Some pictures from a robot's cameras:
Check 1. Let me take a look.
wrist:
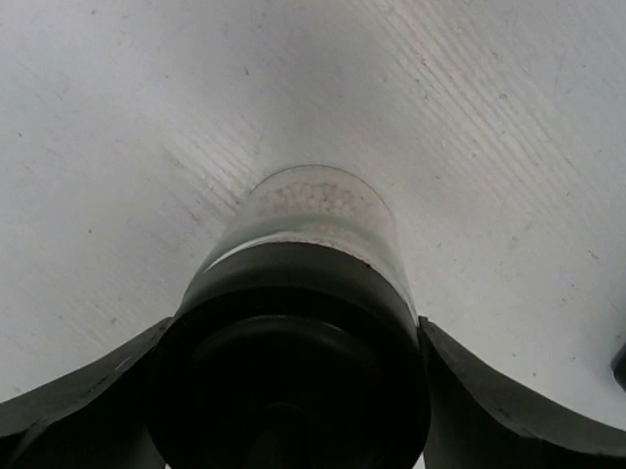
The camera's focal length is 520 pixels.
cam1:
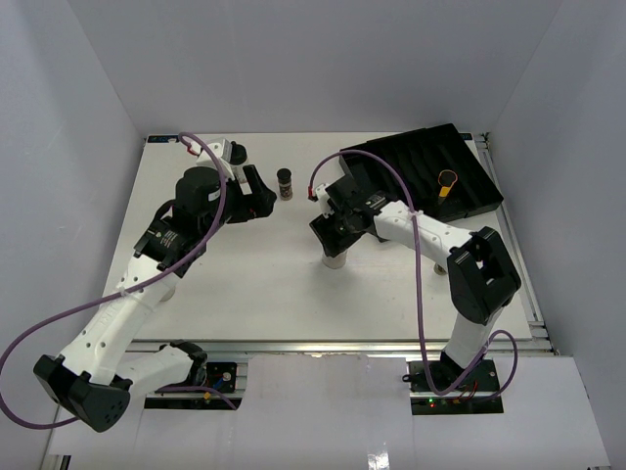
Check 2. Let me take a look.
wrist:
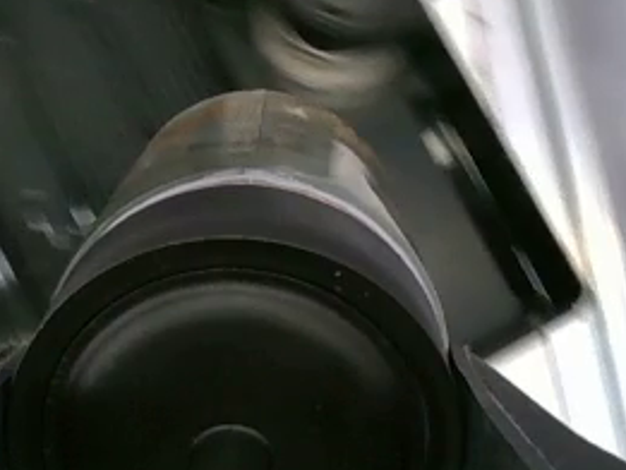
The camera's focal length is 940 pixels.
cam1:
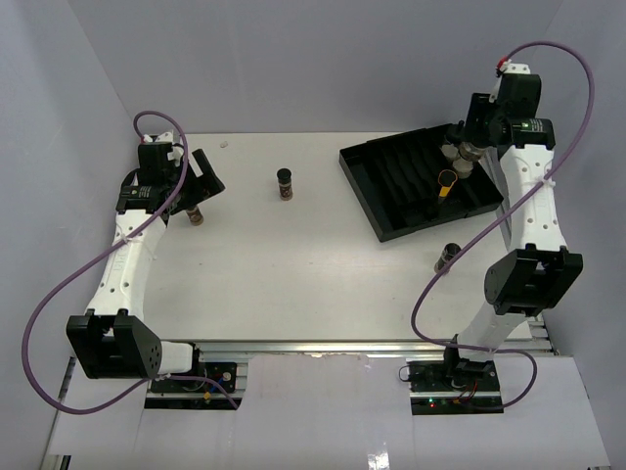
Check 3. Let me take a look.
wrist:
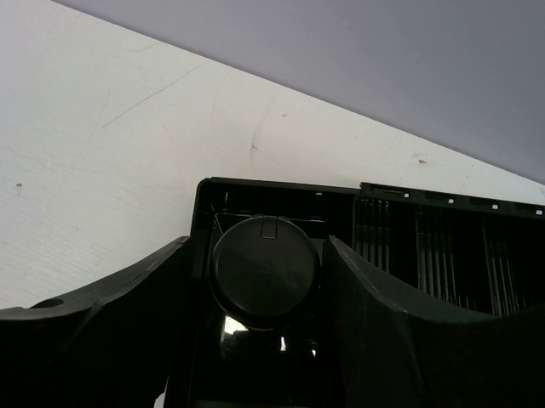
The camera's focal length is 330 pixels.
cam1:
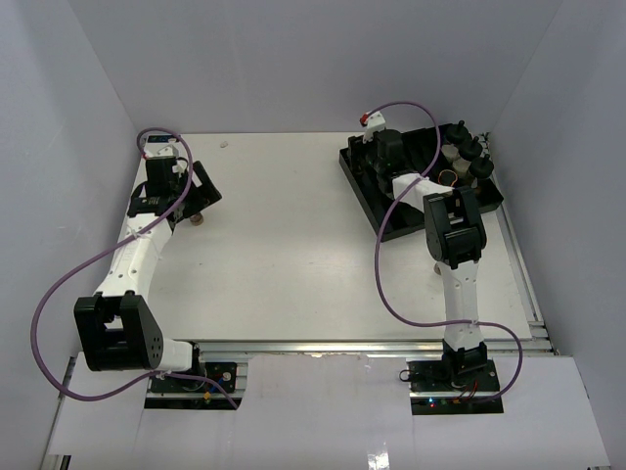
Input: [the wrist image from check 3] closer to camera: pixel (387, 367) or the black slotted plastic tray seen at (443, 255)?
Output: Pixel (387, 367).
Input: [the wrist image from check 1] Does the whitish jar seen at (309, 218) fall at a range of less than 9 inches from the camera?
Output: Yes.
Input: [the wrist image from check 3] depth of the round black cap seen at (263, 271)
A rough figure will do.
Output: 5 inches.
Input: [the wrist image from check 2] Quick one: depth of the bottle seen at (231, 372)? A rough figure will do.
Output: 5 inches.
